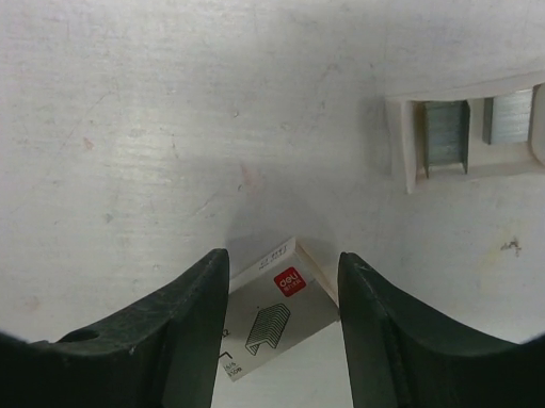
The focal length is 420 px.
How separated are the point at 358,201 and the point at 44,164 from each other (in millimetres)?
109

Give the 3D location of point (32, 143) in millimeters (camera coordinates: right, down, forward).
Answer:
(-80, -20, 143)

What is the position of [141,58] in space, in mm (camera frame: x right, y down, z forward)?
(-41, -45, 131)

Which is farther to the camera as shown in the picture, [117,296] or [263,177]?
[117,296]

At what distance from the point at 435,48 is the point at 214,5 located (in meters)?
0.068

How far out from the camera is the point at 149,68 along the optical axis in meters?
0.133

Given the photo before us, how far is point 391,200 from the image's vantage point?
14.7 cm

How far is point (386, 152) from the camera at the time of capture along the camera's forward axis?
0.460 ft

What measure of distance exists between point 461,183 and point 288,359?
0.322ft

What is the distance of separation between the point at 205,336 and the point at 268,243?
0.054 meters

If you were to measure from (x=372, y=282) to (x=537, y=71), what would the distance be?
8.8cm

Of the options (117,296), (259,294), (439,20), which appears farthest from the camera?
(117,296)

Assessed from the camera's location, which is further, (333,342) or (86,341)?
(333,342)

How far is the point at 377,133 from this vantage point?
13.8cm

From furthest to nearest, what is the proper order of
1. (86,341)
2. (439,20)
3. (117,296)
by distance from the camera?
(117,296), (439,20), (86,341)

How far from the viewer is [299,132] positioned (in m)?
0.139

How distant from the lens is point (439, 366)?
0.165ft

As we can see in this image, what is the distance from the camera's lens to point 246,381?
0.590 feet

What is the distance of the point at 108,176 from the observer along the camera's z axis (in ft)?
0.480

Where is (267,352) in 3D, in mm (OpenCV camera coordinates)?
(-2, 53, 151)

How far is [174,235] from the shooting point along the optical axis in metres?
0.154

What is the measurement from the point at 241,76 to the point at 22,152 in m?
0.079

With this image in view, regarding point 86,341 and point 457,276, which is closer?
point 86,341
